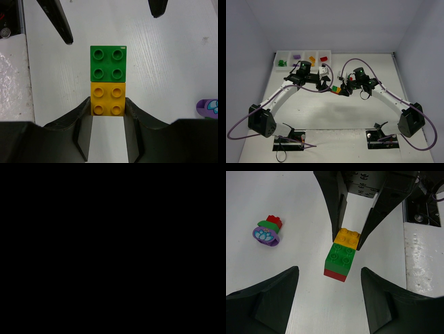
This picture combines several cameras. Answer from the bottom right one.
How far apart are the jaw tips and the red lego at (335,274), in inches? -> 1.1 inches.
